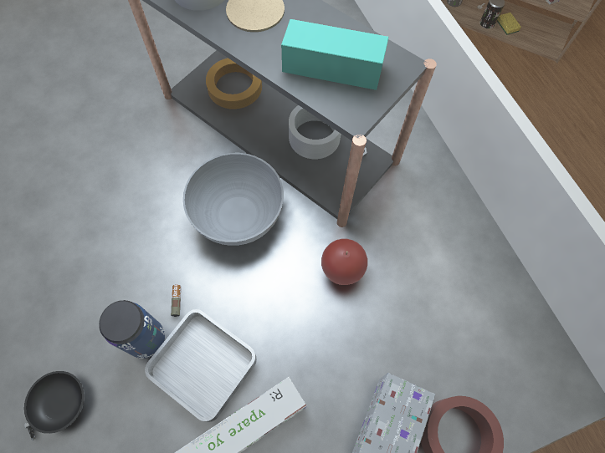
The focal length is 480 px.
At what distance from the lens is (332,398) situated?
735mm

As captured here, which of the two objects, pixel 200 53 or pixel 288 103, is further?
pixel 200 53

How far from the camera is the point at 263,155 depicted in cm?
89.4

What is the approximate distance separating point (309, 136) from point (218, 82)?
22.2cm

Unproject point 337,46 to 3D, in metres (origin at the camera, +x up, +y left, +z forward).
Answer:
(0.230, -0.045, 0.616)

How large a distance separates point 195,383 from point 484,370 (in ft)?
1.462

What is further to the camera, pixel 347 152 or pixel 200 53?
pixel 200 53

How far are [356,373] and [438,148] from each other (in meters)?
0.447

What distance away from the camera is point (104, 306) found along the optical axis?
0.786m

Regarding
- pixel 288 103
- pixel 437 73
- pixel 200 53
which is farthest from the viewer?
pixel 200 53

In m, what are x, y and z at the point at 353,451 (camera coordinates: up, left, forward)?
(-0.322, -0.073, 0.693)

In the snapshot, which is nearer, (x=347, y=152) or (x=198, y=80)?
(x=347, y=152)

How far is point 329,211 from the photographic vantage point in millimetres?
852

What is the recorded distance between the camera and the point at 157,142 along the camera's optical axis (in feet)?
3.008

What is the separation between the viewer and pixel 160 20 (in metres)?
1.045

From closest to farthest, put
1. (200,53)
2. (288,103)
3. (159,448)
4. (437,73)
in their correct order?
(159,448)
(437,73)
(288,103)
(200,53)

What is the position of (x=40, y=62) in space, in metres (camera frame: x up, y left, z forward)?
(0.343, 0.547, 0.993)

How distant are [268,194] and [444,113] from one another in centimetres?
35.6

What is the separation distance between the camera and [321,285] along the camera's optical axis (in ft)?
2.646

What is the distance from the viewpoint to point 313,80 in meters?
0.657

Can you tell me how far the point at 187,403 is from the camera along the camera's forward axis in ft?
2.379

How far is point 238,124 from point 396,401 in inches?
22.17

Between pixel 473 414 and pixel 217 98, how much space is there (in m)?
0.694
